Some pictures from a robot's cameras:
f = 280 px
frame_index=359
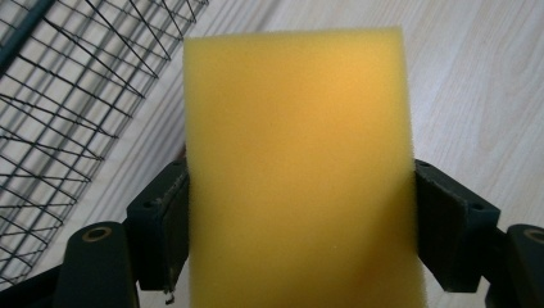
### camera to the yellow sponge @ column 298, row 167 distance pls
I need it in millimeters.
approximately 80 mm

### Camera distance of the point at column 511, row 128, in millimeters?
approximately 160 mm

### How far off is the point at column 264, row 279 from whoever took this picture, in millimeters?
approximately 79 mm

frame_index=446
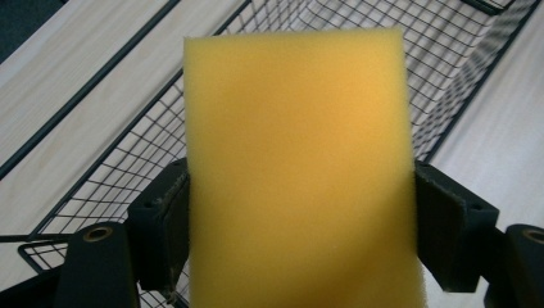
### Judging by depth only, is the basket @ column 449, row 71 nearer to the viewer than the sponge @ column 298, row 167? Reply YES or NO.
NO

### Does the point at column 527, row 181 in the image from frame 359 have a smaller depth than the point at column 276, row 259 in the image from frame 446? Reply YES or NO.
NO

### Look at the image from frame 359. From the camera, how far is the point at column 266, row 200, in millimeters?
approximately 80 mm

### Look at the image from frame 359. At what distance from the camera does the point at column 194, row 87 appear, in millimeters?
approximately 81 mm

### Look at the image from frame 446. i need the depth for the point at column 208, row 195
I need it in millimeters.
approximately 80 mm

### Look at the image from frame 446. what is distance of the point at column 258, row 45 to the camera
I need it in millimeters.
approximately 80 mm

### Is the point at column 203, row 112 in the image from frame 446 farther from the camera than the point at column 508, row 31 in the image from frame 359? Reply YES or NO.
NO

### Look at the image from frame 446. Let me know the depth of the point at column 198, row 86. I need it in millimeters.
approximately 80 mm

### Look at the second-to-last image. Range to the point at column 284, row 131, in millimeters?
approximately 80 mm

